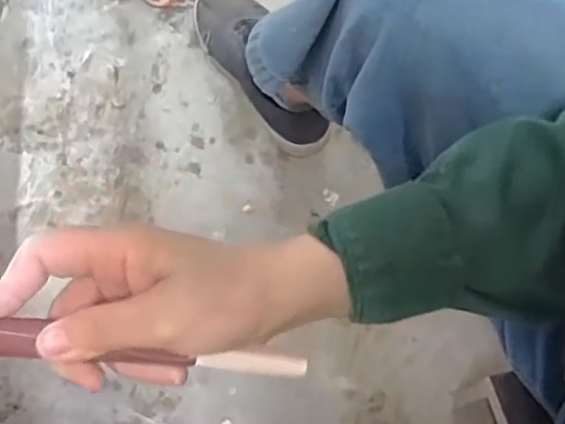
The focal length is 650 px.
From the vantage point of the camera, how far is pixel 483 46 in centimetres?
38.9

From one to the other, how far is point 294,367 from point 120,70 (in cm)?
64.9

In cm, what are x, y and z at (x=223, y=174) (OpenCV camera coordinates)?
(-7.5, -4.7, 82.2)

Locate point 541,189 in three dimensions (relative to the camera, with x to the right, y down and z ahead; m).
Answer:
(0.122, -0.011, 0.318)

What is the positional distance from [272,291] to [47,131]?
2.073 feet

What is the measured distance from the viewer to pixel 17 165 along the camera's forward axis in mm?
814

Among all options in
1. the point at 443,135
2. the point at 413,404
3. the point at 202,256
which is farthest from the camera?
the point at 413,404

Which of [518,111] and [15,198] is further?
[15,198]

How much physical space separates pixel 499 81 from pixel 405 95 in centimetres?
6.2

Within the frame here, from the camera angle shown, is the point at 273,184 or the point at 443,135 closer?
the point at 443,135

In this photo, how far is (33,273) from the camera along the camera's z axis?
11.77 inches

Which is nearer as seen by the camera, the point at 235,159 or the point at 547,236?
the point at 547,236

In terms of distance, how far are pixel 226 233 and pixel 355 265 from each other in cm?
50.0

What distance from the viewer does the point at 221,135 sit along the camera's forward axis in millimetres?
839

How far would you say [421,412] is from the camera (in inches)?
28.91

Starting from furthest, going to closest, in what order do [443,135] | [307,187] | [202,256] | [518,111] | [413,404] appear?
[307,187]
[413,404]
[443,135]
[518,111]
[202,256]

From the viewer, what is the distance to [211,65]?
869 millimetres

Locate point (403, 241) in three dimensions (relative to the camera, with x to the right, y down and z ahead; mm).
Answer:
(56, 14, 312)

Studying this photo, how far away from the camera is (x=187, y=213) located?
2.623ft

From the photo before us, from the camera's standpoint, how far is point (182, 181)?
0.813 m

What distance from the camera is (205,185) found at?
814 mm

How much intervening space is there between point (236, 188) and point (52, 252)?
0.525 m

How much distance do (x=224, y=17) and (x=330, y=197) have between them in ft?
0.888
